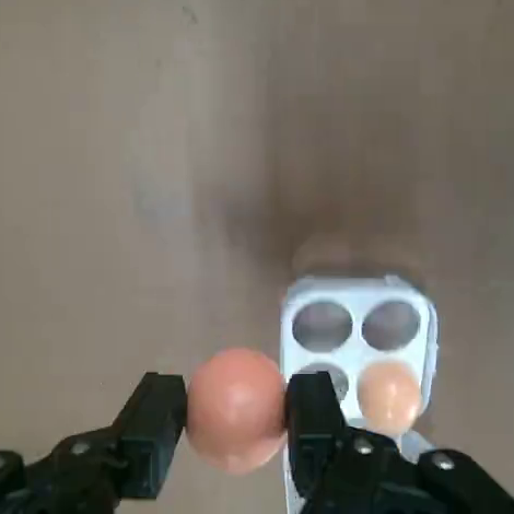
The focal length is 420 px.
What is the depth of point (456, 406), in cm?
33.3
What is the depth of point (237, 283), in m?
0.304
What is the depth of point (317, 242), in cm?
29.7
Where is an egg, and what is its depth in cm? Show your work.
Pixel: (235, 431)
Endpoints: (234, 474), (236, 348)
Apparent span = √((236 - 234)² + (474 - 348)²) = 126 px
Physical span ≈ 3.7 cm
Distance = focal length · physical span / apparent span = 420 · 3.7 / 126 = 12.3 cm
